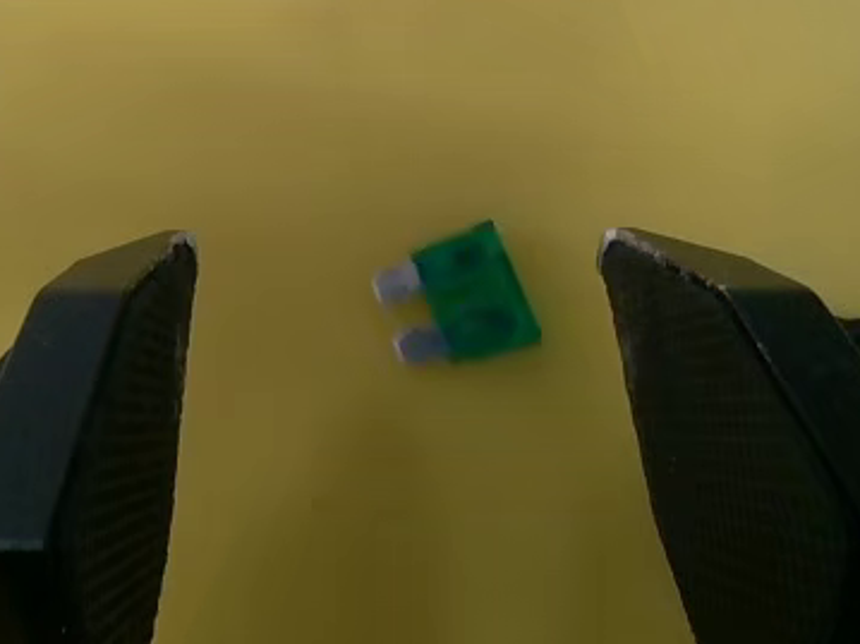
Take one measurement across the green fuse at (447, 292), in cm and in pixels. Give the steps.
Actual size ≈ 1.7 cm
Edge pixels: (428, 248), (476, 358)
Size in pixels = √((476 − 428)² + (358 − 248)²) = 120 px
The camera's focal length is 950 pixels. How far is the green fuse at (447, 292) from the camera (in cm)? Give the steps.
Depth = focal length × actual size / size in pixels = 950 × 1.7 / 120 = 13.5 cm
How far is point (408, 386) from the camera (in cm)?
12.0
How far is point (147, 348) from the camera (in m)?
0.07
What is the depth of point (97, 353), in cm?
6.7
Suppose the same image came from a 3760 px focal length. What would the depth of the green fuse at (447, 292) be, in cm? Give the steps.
Depth = focal length × actual size / size in pixels = 3760 × 1.7 / 120 = 53.3 cm
